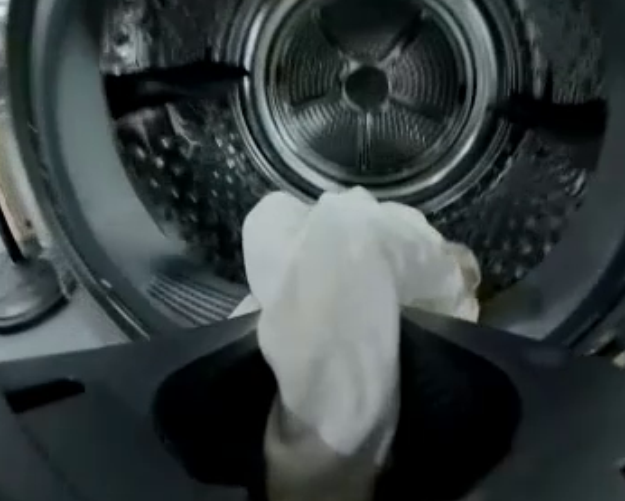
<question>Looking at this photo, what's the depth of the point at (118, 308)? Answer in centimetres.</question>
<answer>Close to 25.4 centimetres.</answer>
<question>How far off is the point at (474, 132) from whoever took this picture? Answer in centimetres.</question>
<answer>The camera is 44.0 centimetres from the point at (474, 132).</answer>
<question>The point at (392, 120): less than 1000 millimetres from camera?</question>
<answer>Yes</answer>
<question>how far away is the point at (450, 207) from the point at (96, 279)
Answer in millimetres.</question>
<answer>The distance is about 582 millimetres.</answer>
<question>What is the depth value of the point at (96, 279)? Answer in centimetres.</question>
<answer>Somewhere near 23.9 centimetres.</answer>
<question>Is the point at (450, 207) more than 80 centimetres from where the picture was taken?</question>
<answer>No</answer>
